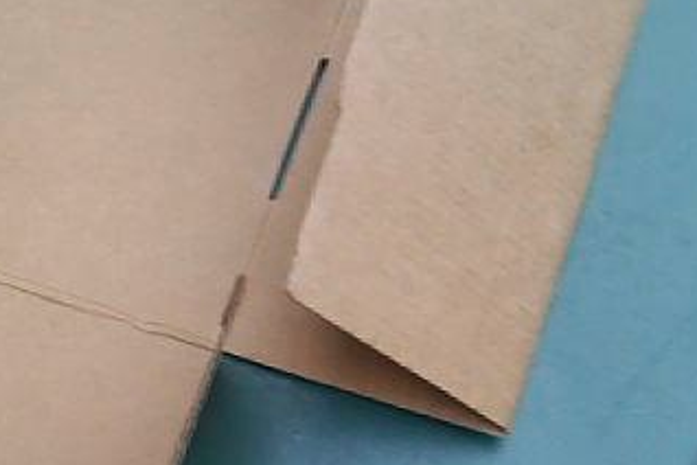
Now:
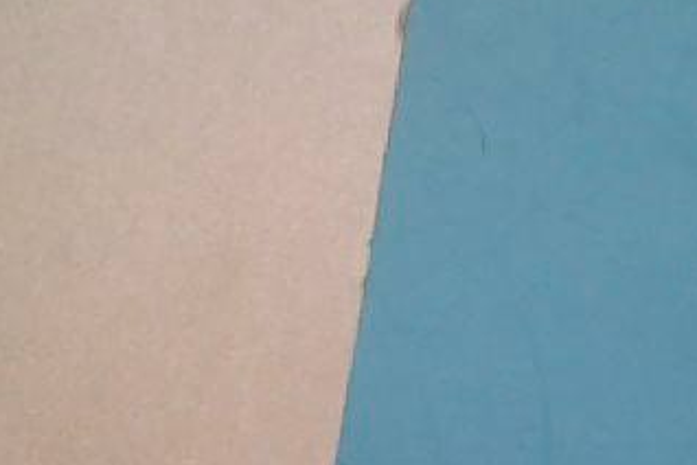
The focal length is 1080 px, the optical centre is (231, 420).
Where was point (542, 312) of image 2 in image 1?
out of view
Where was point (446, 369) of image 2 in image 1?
out of view
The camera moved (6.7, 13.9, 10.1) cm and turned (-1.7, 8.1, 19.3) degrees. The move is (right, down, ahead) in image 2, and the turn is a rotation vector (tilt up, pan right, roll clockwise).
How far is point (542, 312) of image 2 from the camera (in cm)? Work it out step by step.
In image 1: out of view, so can't triangulate
Estimated depth ≈ 23.2 cm
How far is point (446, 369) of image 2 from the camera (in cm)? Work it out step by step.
In image 1: out of view, so can't triangulate
Estimated depth ≈ 23.0 cm
